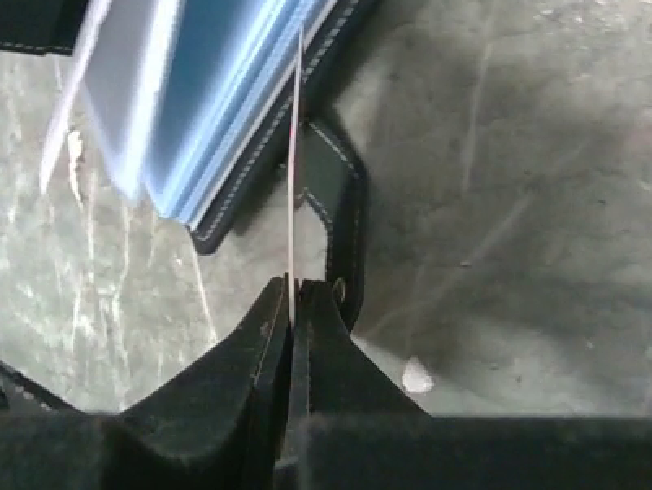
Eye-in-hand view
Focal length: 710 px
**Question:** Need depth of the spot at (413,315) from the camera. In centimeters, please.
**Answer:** ~16.8 cm

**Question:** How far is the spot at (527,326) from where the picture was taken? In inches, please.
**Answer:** ~5.7 in

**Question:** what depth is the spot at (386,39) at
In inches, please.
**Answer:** ~6.0 in

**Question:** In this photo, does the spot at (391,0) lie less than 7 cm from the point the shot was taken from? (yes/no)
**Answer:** no

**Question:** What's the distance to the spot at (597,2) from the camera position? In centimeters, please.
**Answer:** ~11.8 cm

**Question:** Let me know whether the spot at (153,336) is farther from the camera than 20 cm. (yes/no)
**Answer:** yes

